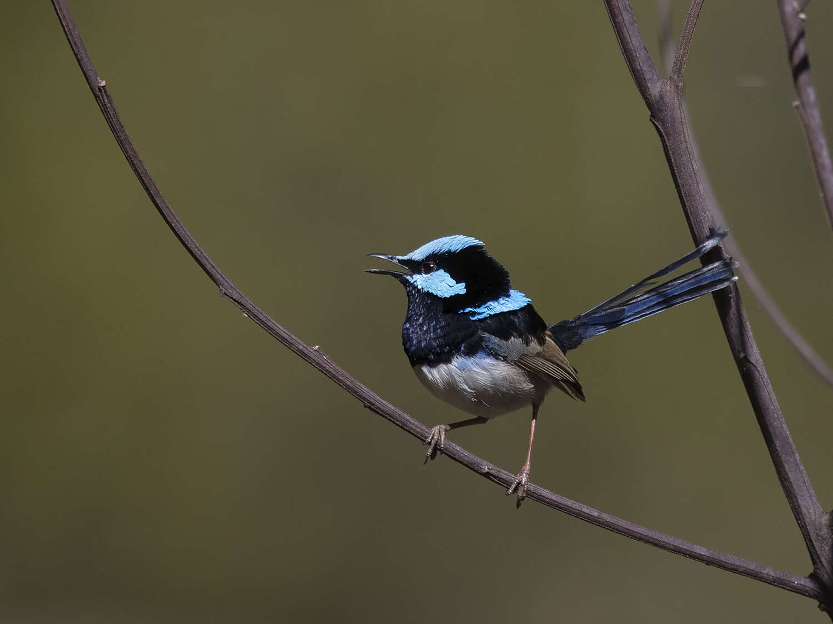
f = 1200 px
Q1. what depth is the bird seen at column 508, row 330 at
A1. 0.339 metres.

